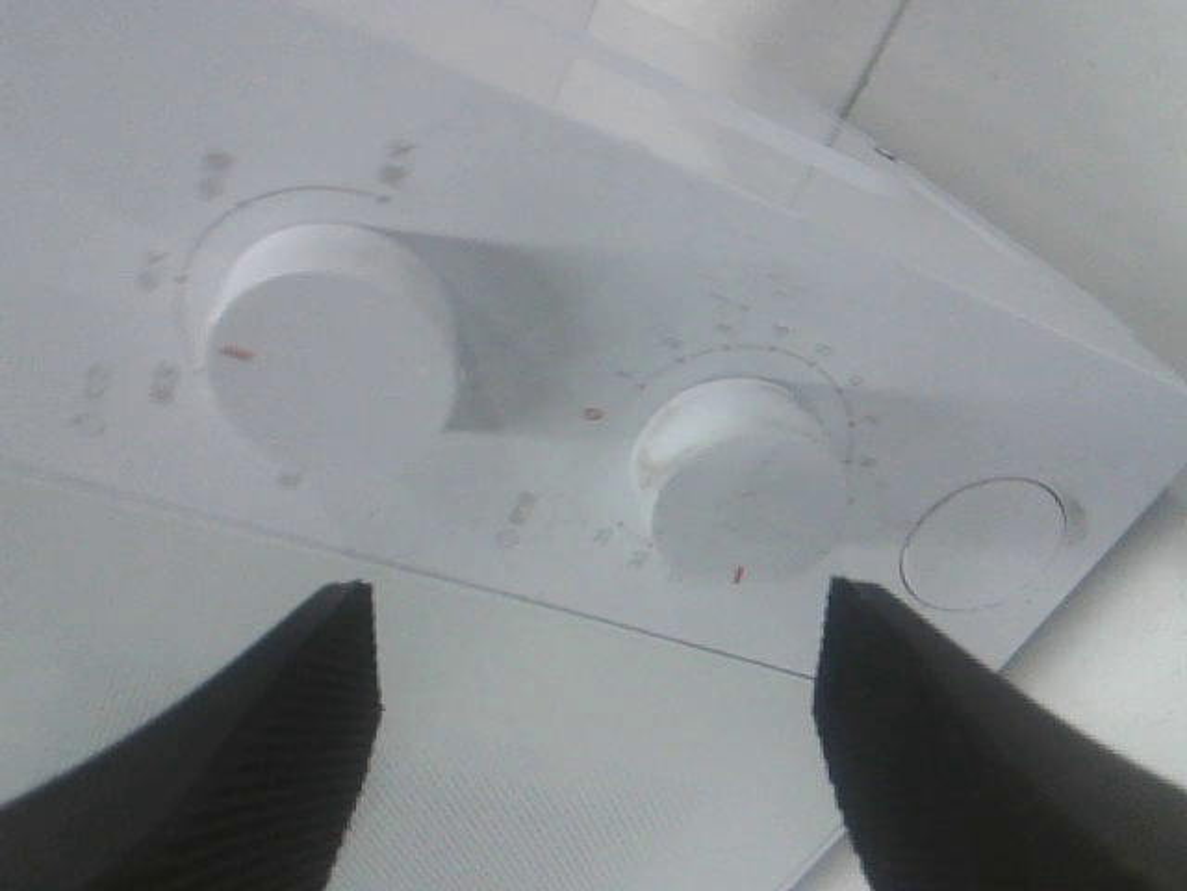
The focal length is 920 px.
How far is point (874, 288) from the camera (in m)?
0.156
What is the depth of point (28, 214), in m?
0.135
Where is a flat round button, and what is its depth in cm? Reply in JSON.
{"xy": [983, 542], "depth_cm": 18.9}
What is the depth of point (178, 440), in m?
0.158
